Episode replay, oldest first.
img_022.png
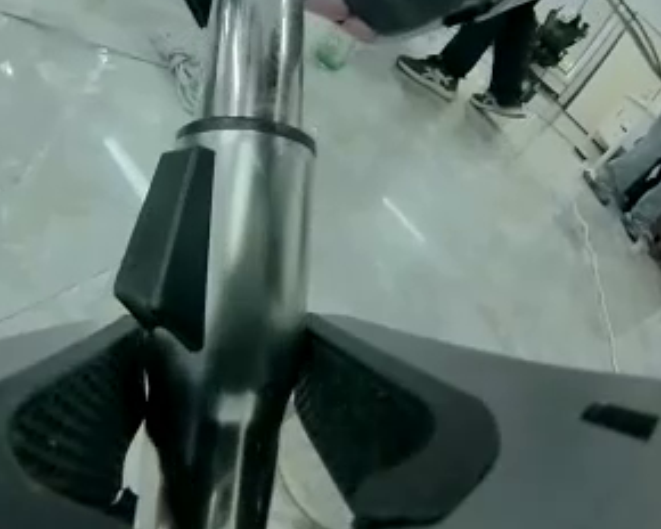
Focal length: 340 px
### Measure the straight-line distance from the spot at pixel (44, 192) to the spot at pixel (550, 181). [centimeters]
approximately 190.3 cm

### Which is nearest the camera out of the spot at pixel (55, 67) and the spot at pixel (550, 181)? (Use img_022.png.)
the spot at pixel (55, 67)

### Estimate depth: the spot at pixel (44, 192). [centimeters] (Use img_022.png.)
approximately 32.2 cm

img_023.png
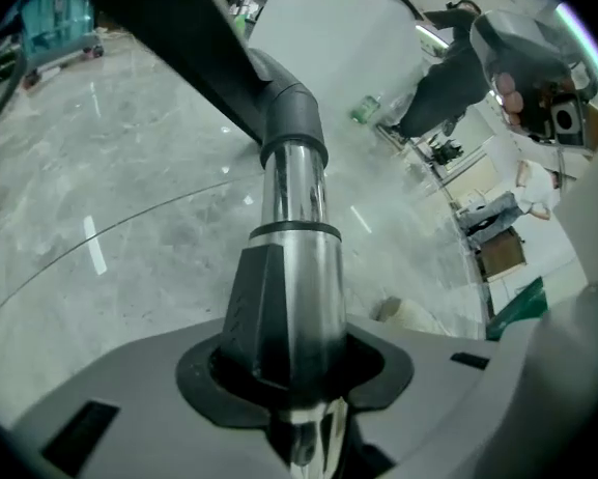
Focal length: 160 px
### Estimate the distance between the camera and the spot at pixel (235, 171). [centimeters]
approximately 18.1 cm

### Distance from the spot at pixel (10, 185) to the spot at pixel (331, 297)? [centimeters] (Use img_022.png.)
approximately 45.0 cm

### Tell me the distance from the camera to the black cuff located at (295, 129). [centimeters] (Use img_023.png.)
approximately 8.6 cm

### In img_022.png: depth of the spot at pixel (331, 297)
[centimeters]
approximately 50.9 cm

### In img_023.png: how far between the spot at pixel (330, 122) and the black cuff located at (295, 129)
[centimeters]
approximately 49.5 cm

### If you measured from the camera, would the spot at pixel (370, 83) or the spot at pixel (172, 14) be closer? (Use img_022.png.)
the spot at pixel (172, 14)

